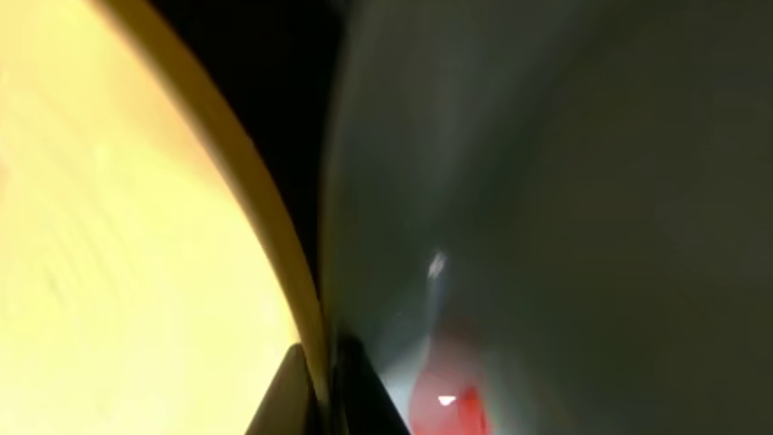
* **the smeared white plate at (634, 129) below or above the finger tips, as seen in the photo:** above
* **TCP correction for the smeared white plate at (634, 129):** right by 48 millimeters and up by 43 millimeters
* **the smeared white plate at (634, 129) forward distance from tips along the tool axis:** 8 millimeters
